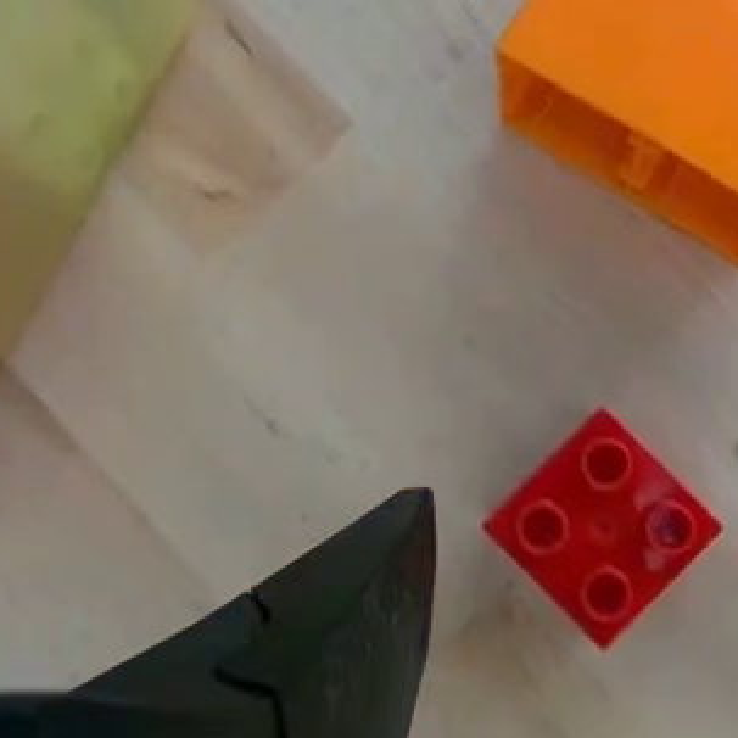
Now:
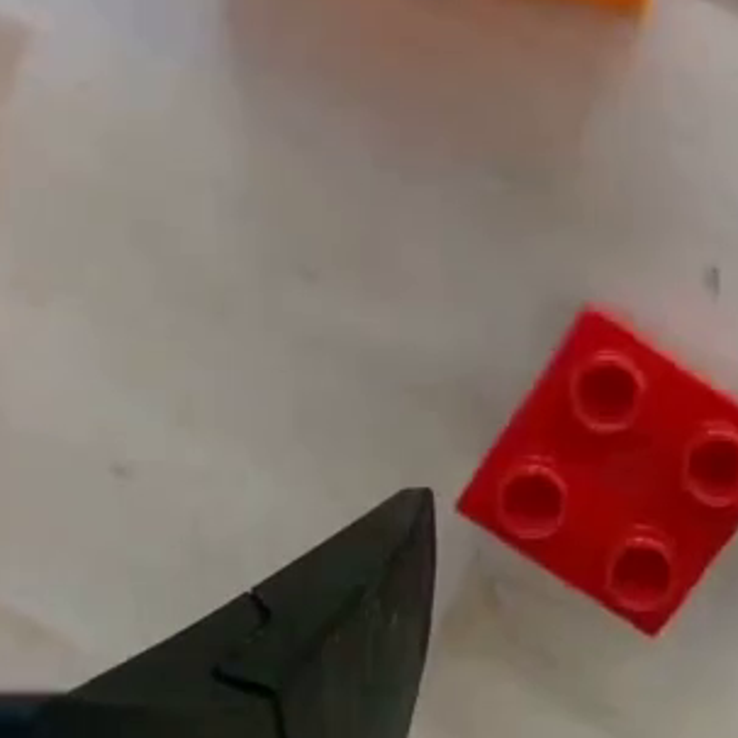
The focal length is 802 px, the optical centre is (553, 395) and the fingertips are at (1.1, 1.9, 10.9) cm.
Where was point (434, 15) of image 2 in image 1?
[617, 222]
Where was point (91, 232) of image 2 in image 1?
[332, 263]
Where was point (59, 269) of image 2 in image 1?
[298, 278]
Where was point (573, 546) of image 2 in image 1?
[562, 567]
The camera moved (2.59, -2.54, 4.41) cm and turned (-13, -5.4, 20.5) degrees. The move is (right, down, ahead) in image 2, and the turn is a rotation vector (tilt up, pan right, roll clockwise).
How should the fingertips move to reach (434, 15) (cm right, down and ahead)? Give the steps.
In image 1: (617, 222)
Lens distortion: small
With the camera's turn undone = (617, 222) rotated by (13, 5.4, -20.5) degrees = (596, -8)
Shift in x = 596 - 434 = 162 px
Pixels from centre = 596 - 553 = 43 px
Depth = (focal length * move right - pixels from centre * move ahead) / shift = (802 * 2.59 - 43 * 4.41) / 162 = (2077.18 - 189.63) / 162 = 1887.55 / 162 = 11.7 cm
Right of the camera = (x - centre x) * depth / focal length = (434 - 553) * 11.7 / 802 = -1.7 cm
Down from the camera = (y - centre y) * depth / focal length = (15 - 395) * 11.7 / 802 = -5.5 cm
Offset = (right, down, depth) - fingertips = (-1.7, -5.5, 11.7) - (1.1, 1.9, 10.9) = (-2.8, -7.4, 0.8) cm
Between the fingers? no
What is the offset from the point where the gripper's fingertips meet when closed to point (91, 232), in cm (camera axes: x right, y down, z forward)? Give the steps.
In image 1: (332, 263)
Lens distortion: small
With the camera's turn undone = (332, 263) rotated by (13, 5.4, -20.5) degrees = (335, 153)
Shift in x = 335 - 91 = 244 px
Pixels from centre = 335 - 553 = -218 px
Depth = (focal length * move right - pixels from centre * move ahead) / shift = (802 * 2.59 - (-218) * 4.41) / 244 = (2077.18 - (-961.38)) / 244 = 3038.56 / 244 = 12.5 cm
Right of the camera = (x - centre x) * depth / focal length = (91 - 553) * 12.5 / 802 = -7.2 cm
Down from the camera = (y - centre y) * depth / focal length = (232 - 395) * 12.5 / 802 = -2.5 cm
Offset = (right, down, depth) - fingertips = (-7.2, -2.5, 12.5) - (1.1, 1.9, 10.9) = (-8.3, -4.4, 1.6) cm
Between the fingers? no
